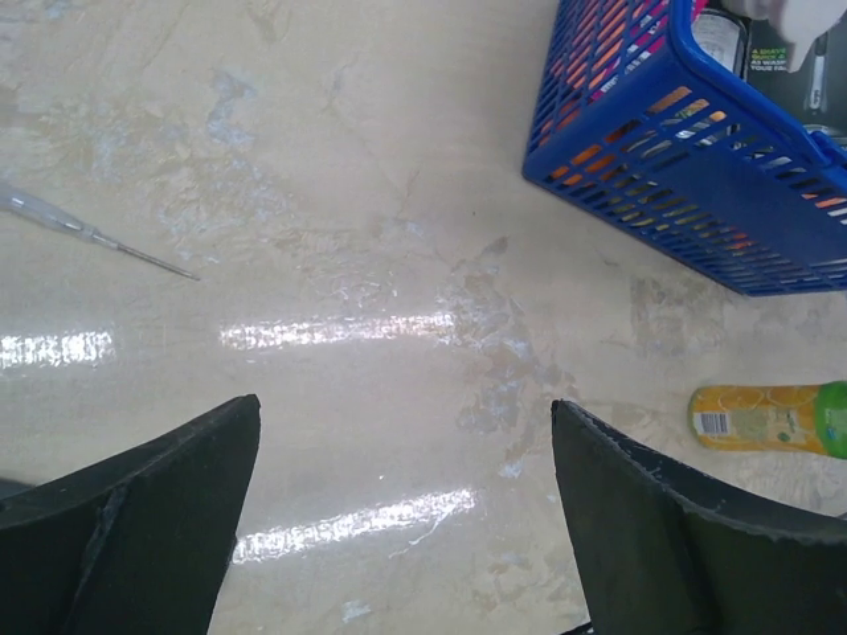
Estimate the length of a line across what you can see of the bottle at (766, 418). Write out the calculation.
Real size ≈ 5.7 cm
Edge pixels: (766, 386), (766, 450)
Size in the image = 450 − 386 = 64 px
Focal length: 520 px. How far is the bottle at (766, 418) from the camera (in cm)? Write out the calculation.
Distance = focal length × real size / size in the image = 520 × 5.7 / 64 = 46.3 cm
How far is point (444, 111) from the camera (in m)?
0.451
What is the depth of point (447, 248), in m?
0.432
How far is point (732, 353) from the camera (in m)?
0.565
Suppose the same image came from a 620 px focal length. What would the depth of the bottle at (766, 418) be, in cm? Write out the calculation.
Distance = focal length × real size / size in the image = 620 × 5.7 / 64 = 55.2 cm
